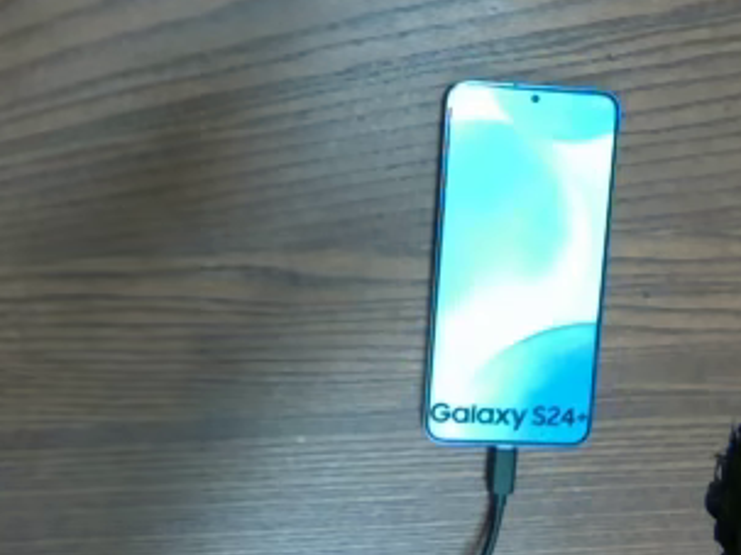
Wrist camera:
<question>Check whether the width of the phone at (529, 157) is under 200 millimeters.
1: Yes 2: No</question>
<answer>1</answer>
<question>Along whichever side is longest, how long is the phone at (529, 157)?
1: 20 millimeters 2: 79 millimeters 3: 40 millimeters 4: 156 millimeters</question>
<answer>4</answer>
<question>What is the distance between the camera and the phone at (529, 157)?
1: 340 millimeters 2: 506 millimeters</question>
<answer>1</answer>
